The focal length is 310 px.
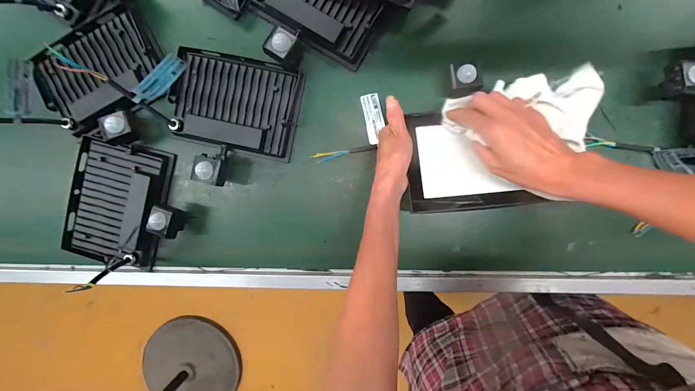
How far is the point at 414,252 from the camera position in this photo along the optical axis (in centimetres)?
44.7

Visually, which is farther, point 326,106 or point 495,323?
point 495,323

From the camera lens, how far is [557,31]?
45.4 cm

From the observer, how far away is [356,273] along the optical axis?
1.045 ft

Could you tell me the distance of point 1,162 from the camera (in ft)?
2.119

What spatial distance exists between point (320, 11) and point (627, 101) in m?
0.440

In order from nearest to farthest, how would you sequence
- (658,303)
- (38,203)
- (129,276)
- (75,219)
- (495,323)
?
(129,276) < (75,219) < (495,323) < (38,203) < (658,303)

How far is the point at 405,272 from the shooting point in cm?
46.6

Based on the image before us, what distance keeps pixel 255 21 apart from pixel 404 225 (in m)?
0.375

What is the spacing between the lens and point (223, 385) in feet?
4.163

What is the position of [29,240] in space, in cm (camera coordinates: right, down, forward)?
(-65.5, 9.2, 64.7)

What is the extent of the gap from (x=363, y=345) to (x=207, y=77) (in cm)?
40.8

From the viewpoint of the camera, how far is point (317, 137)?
1.522 ft

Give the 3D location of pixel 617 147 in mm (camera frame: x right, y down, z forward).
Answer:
(368, -66, 428)

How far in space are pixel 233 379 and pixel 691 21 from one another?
1.612 m

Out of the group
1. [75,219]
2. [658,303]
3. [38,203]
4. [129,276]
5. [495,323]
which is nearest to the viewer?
[129,276]

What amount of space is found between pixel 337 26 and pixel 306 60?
0.063 m

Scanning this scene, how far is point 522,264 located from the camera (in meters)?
0.452

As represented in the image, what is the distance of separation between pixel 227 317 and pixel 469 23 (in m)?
1.368

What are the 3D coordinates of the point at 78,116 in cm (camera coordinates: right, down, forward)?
(-39.6, -11.6, 46.1)

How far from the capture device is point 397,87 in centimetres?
44.8

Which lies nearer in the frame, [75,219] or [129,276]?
[129,276]

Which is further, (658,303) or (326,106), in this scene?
(658,303)
